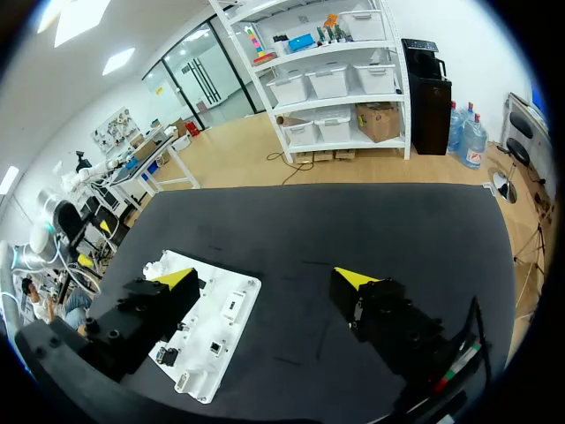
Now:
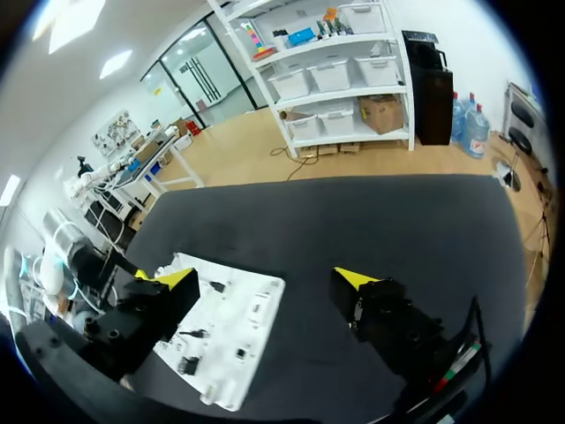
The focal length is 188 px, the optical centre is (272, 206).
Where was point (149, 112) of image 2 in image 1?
[150, 111]
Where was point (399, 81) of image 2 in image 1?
[397, 90]
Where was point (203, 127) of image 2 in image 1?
[202, 129]
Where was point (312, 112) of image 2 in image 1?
[310, 118]
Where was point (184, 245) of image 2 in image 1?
[175, 243]
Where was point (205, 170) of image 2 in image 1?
[201, 171]
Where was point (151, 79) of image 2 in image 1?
[153, 79]
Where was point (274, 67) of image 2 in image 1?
[273, 72]
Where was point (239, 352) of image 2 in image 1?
[213, 345]
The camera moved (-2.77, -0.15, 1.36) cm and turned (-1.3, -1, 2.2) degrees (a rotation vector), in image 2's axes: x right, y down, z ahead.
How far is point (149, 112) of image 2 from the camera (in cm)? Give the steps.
Same point in image 1: (150, 111)
Lens distortion: too large to triangulate
Depth ≈ 272.7 cm
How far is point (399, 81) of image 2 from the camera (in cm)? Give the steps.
Same point in image 1: (397, 90)
Lens distortion: too large to triangulate
Depth ≈ 87.2 cm
